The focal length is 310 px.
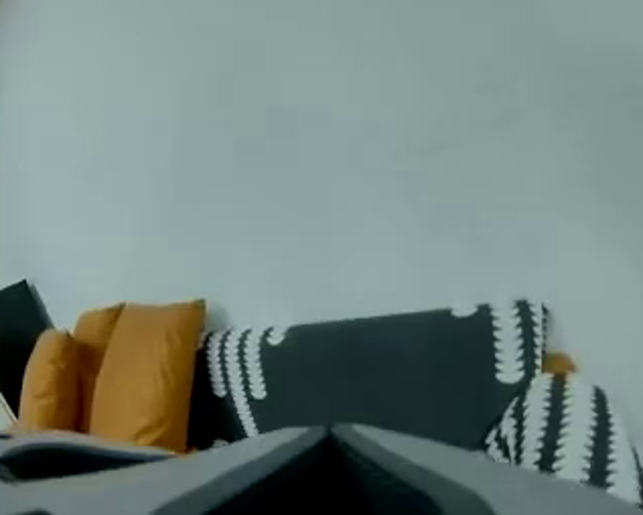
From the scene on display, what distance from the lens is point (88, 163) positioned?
80.0cm

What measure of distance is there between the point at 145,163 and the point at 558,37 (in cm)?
88.9

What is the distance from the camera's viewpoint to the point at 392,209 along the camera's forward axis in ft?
1.715

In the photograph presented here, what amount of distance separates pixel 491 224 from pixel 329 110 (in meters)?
0.338

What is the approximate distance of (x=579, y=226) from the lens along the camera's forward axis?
41.0cm

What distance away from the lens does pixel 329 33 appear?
1.515 ft

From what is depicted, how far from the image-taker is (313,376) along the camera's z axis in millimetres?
606

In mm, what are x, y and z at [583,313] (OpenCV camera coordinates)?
(469, 97, 440)

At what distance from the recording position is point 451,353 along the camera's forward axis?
1.599 feet

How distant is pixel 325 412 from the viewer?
0.599 meters

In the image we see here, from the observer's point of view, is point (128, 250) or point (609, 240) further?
point (128, 250)

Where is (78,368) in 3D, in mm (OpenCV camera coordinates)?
(-751, 333, 771)

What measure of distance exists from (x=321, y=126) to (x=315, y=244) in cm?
22.1

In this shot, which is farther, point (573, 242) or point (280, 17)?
point (280, 17)

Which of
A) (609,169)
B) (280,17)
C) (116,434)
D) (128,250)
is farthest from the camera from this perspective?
(128,250)

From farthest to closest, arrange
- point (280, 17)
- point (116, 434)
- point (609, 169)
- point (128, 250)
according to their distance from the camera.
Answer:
point (128, 250) → point (116, 434) → point (280, 17) → point (609, 169)

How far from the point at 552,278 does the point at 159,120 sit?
0.882 m

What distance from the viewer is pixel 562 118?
37.5cm

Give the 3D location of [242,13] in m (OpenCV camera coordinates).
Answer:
(-0.156, -0.475, 0.500)

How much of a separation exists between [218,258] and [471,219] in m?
0.548

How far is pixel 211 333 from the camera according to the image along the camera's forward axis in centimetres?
76.8

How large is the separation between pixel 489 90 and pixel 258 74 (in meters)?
0.408

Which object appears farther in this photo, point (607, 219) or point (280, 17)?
point (280, 17)
